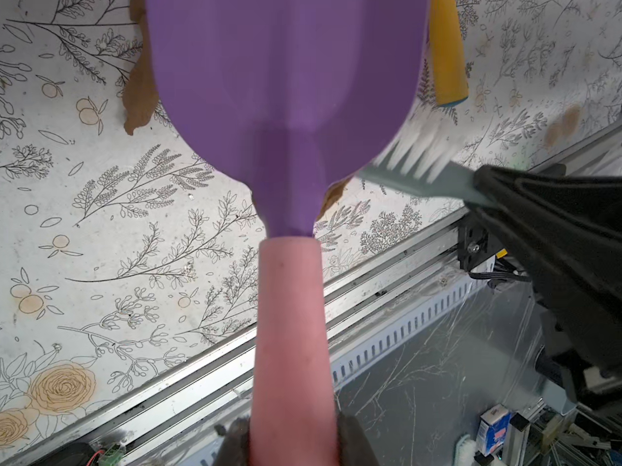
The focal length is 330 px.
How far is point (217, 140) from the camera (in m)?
0.09
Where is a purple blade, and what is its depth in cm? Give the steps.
Position in the image: (289, 33)
Endpoints: (158, 91), (414, 91)
Size in pixels = 414 - 158 = 256 px
Actual size: about 6.5 cm
Distance from the camera = focal length * actual size / size in pixels = 330 * 6.5 / 256 = 8.4 cm
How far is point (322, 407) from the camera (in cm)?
7.7
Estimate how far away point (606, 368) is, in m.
0.13
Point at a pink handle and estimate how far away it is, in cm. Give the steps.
Position in the image: (292, 428)
Endpoints: (253, 386), (332, 386)
Size in pixels = 332 - 253 = 79 px
Actual size: about 1.9 cm
Distance from the camera = focal length * actual size / size in pixels = 330 * 1.9 / 79 = 7.9 cm
